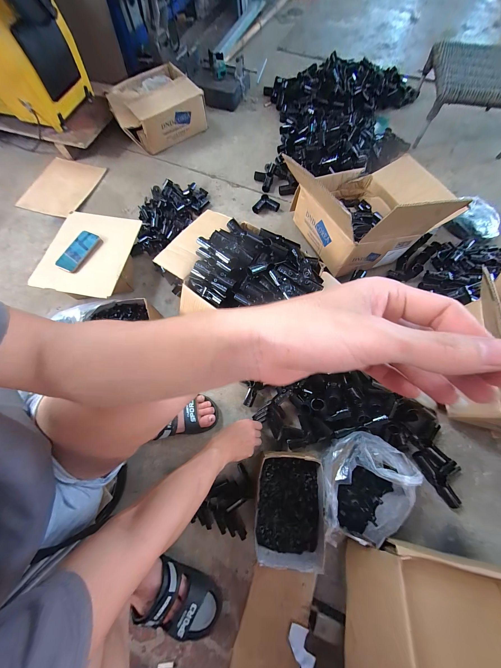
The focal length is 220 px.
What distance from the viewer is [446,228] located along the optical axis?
871 millimetres

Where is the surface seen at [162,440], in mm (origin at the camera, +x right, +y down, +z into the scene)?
(-245, 298, 624)

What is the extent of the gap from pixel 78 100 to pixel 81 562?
1685 mm

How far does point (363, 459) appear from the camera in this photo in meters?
0.501

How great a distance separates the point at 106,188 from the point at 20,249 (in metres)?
0.411

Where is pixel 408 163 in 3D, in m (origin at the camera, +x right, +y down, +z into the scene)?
(0.561, -0.605, 0.793)

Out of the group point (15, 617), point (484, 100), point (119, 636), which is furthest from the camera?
point (484, 100)

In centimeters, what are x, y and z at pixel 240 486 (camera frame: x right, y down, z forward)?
(-2.5, 38.6, 56.7)

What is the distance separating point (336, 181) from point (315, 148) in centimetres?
21.8

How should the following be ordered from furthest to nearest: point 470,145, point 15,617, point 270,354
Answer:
point 470,145, point 15,617, point 270,354

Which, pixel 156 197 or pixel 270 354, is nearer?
pixel 270 354

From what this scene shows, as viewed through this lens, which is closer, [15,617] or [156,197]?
[15,617]

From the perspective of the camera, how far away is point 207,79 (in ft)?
4.004

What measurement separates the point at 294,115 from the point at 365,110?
354mm

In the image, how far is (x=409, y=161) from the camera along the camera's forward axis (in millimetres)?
792

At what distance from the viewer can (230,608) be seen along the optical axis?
508 millimetres

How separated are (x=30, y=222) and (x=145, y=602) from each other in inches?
51.26

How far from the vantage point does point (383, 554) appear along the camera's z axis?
1.659ft

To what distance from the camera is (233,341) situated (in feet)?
0.472

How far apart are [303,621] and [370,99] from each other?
195.8cm

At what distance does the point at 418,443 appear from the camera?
1.984 ft

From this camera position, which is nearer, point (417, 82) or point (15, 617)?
point (15, 617)

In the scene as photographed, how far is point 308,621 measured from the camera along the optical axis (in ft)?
1.632
